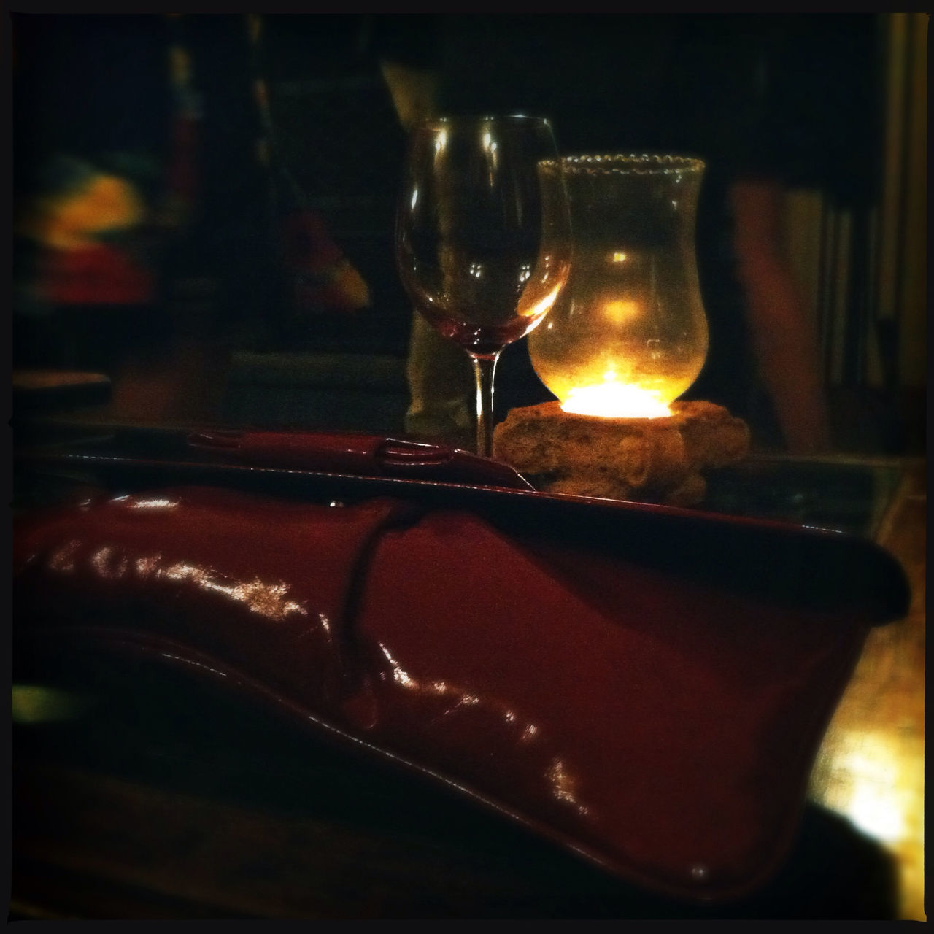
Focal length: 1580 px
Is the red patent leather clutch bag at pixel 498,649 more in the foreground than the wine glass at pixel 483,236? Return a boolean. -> True
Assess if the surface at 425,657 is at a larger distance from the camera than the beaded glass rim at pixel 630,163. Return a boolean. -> False
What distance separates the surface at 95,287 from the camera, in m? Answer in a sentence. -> Seen from the camera, the surface at 95,287 lies at a depth of 0.797 metres.
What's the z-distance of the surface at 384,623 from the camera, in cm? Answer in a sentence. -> The surface at 384,623 sits 55.3 centimetres from the camera.
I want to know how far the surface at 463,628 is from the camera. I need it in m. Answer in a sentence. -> The surface at 463,628 is at a depth of 0.549 metres.
